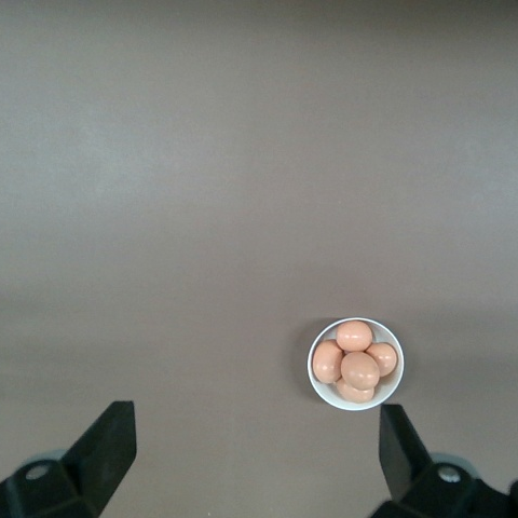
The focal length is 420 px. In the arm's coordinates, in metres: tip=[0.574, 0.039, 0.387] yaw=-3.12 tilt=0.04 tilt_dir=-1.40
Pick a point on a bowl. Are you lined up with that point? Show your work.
Bowl: at (356, 364)
Where the gripper would land: (279, 284)
Gap right in the image ~ 0.091 m
Gap up in the image ~ -0.090 m
Image right, in the arm's axes = (cos(yaw), sin(yaw)) = (cos(-3.12), sin(-3.12)) = (-1.000, -0.022)
Image up, in the arm's axes = (-sin(yaw), cos(yaw)) = (0.022, -1.000)
Move = gap right * image right + gap up * image up = 0.091 * (-1.000, -0.022) + (-0.090) * (0.022, -1.000) = (-0.093, 0.088) m
Goal = tip + move = (0.574, 0.039) + (-0.093, 0.088) = (0.481, 0.127) m
Distance to move = sqrt((-0.093)**2 + 0.088**2) = 0.128 m
Lined up (within 0.02 m)? 0.128 >= 0.02, so no
